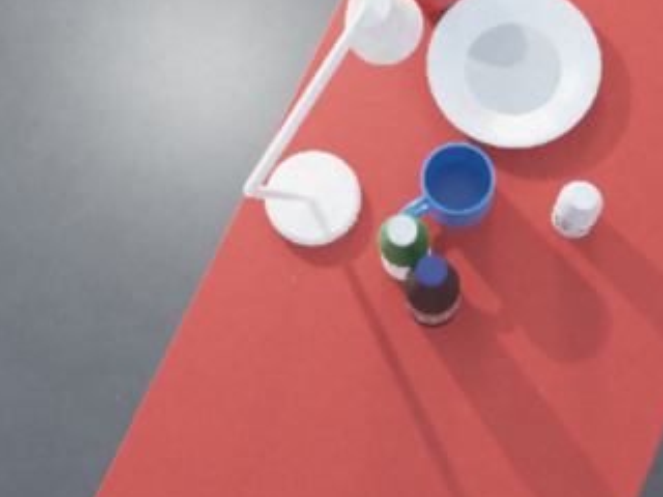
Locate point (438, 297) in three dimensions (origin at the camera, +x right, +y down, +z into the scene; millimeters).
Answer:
(110, 50, 1218)

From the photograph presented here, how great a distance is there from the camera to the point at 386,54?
1188mm

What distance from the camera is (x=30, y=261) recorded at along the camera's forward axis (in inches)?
85.07

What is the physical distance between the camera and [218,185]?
2.155 m

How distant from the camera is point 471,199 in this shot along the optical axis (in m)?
1.401

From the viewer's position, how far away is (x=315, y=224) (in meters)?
1.398

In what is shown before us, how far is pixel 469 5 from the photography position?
1.430m

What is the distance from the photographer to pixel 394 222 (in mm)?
1231

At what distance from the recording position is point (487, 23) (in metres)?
1.437

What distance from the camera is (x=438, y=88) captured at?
1413 mm

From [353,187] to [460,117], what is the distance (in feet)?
0.506

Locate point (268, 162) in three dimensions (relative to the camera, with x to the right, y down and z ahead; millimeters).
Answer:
(-60, -84, 1155)

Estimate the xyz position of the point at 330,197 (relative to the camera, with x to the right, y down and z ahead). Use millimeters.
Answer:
(0, -60, 1403)
